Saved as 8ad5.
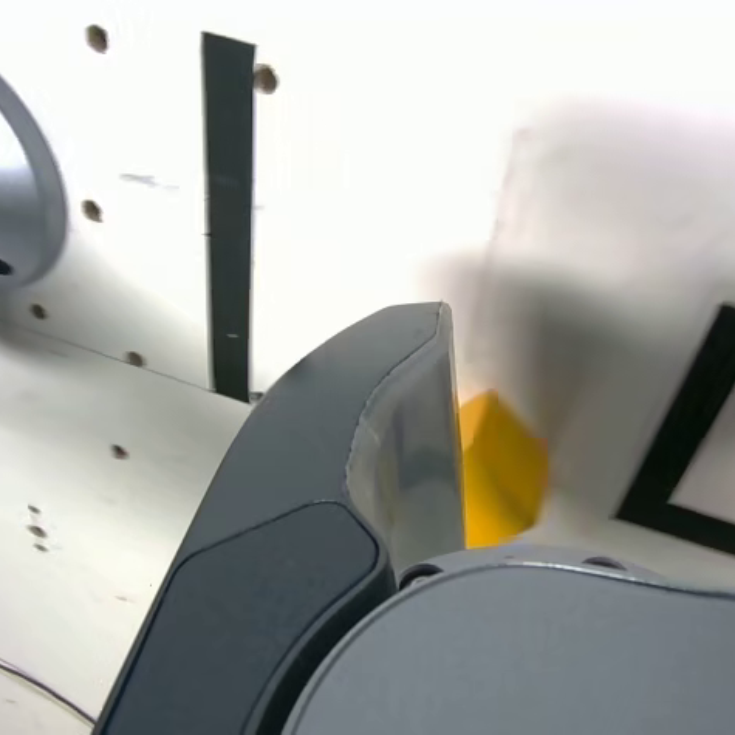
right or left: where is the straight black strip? Left
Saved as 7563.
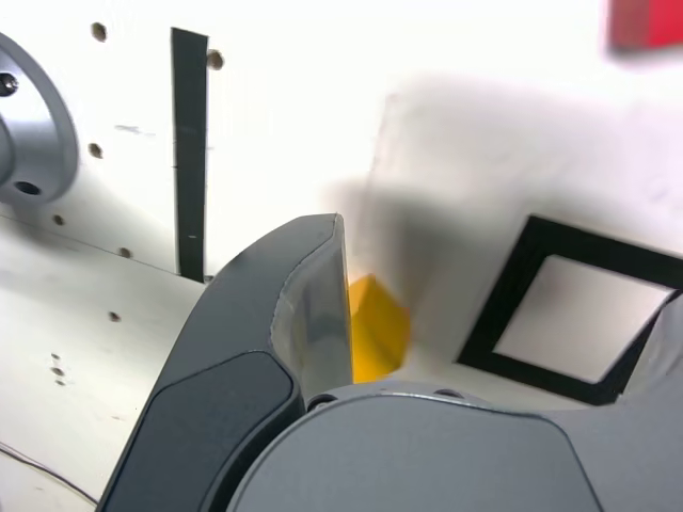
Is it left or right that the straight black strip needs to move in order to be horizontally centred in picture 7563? Right
